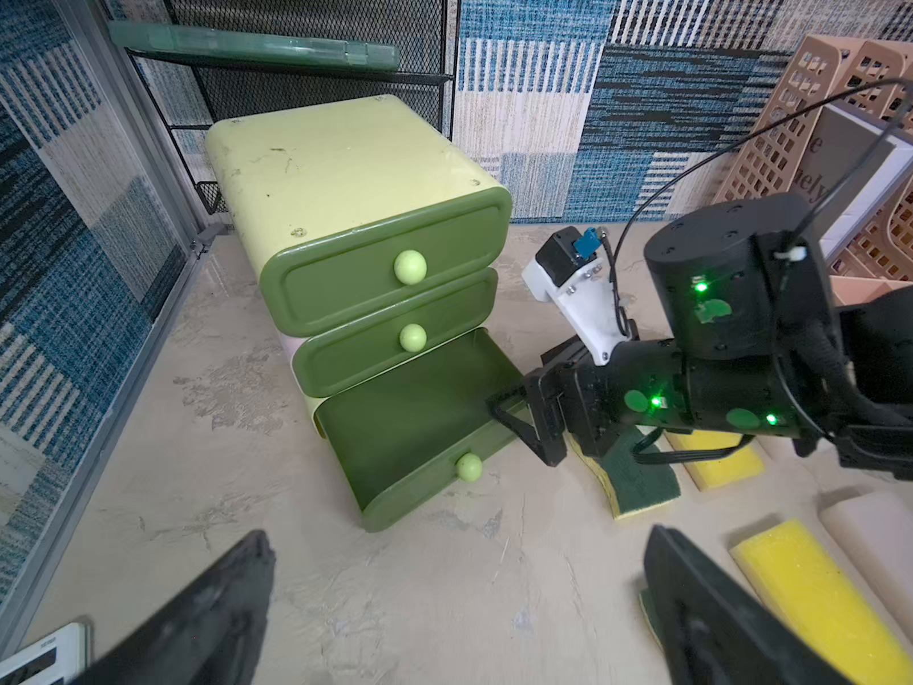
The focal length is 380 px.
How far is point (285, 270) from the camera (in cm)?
23.6
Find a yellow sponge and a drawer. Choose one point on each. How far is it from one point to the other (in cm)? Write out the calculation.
Yellow sponge: at (797, 579), depth ~ 32.2 cm
Drawer: at (340, 358), depth ~ 31.0 cm
Gap in the image plane ~ 41.9 cm
Depth gap = 32.2 - 31.0 = 1.2 cm
Distance = sqrt(gap in the image plane**2 + depth gap**2) = sqrt(41.9**2 + 1.2**2) = 41.9 cm
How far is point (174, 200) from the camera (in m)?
0.57
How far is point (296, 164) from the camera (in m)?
0.31
